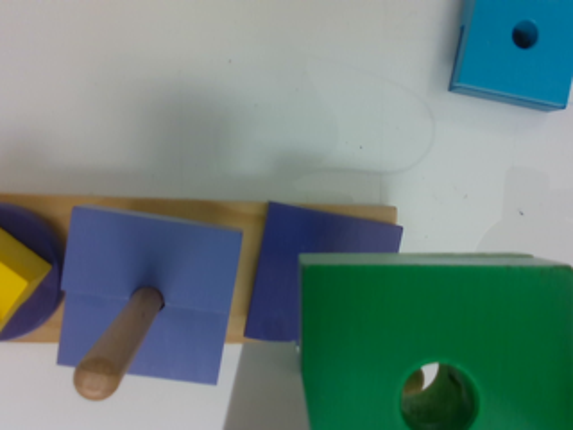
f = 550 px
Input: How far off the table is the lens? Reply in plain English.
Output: It's 34.3cm up.
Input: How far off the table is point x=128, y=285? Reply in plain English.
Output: It's 8.9cm up.
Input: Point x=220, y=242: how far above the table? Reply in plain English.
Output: Its height is 8.9cm.
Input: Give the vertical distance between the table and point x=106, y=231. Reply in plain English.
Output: It's 8.9cm up.
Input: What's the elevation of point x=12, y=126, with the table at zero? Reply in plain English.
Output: Its height is 0.0cm.
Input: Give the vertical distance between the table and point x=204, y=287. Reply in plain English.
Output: Its height is 8.8cm.
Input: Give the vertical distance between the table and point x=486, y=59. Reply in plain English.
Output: Its height is 2.4cm.
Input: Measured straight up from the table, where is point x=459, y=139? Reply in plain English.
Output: Its height is 0.0cm.
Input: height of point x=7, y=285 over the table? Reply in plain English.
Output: Its height is 6.6cm.
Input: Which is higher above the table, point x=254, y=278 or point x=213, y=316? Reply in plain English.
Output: It's point x=213, y=316.
